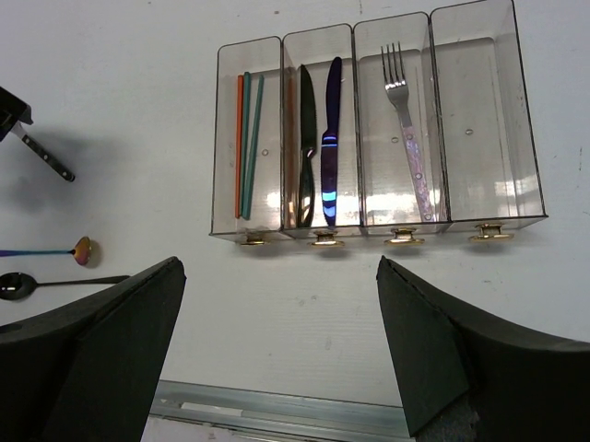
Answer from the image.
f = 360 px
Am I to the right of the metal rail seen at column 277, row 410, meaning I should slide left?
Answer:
Yep
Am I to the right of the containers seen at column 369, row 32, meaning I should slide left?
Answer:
Nope
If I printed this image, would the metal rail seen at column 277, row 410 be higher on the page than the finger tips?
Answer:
Nope.
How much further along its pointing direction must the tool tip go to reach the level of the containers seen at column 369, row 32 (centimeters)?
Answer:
Roughly 33.7 centimeters ahead of the tips.
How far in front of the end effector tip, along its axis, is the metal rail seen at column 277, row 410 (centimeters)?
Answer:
About 1.2 centimeters along the axis.
